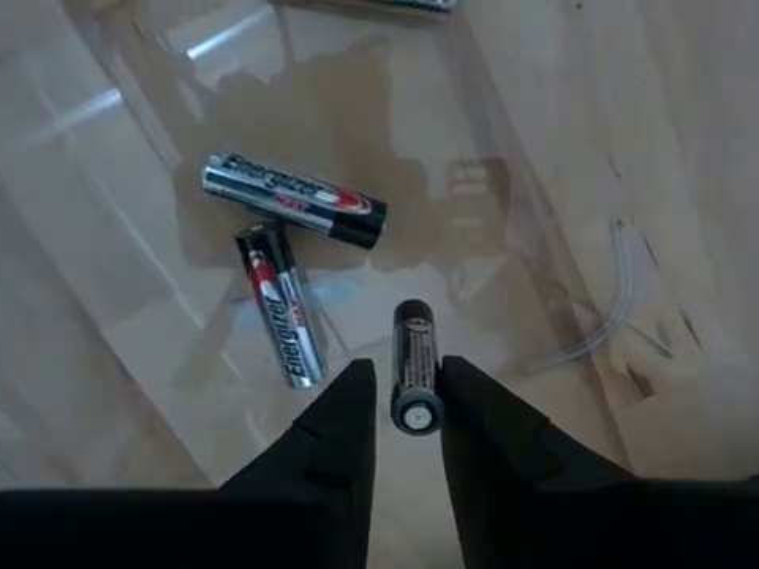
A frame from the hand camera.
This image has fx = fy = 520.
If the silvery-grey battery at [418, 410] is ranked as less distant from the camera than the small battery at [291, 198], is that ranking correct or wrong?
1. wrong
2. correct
2
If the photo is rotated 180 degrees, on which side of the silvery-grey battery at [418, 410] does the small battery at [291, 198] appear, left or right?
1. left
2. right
2
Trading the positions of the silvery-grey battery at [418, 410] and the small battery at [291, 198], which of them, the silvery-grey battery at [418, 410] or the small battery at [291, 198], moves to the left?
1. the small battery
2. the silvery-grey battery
2
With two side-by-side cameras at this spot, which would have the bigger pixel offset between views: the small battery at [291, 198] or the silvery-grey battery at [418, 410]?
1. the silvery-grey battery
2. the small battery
1
